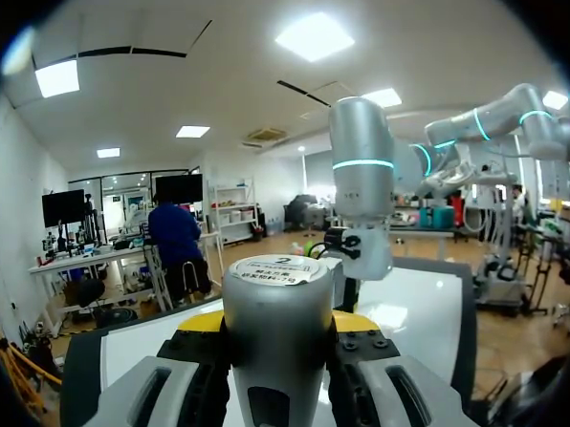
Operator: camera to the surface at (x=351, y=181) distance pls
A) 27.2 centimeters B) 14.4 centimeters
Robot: A
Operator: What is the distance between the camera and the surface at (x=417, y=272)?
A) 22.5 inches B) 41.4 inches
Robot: A
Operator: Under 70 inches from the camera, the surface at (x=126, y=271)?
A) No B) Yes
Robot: A
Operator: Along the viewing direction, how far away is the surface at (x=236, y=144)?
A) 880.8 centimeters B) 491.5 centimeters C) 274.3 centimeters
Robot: B
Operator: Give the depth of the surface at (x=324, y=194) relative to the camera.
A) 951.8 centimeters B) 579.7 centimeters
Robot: B
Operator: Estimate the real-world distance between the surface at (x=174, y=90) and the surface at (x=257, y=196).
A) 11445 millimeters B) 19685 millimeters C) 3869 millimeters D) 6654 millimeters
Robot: C
